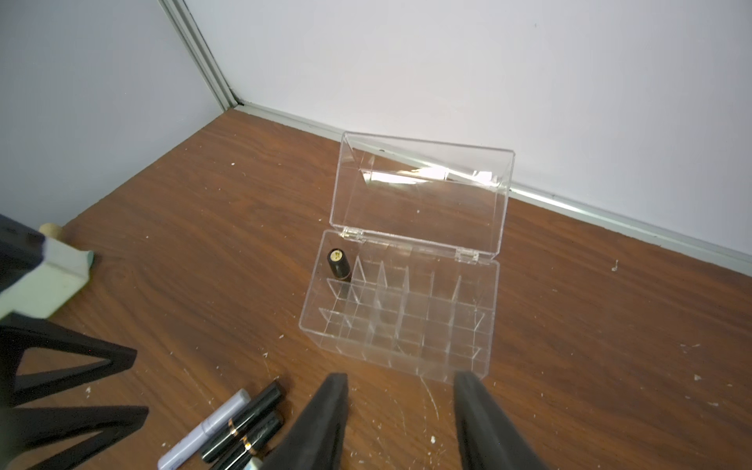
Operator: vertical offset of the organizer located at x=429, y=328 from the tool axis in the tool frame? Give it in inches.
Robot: down by 6.0 inches
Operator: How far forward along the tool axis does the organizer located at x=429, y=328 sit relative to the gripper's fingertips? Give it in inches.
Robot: 7.0 inches
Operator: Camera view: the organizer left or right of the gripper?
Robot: right
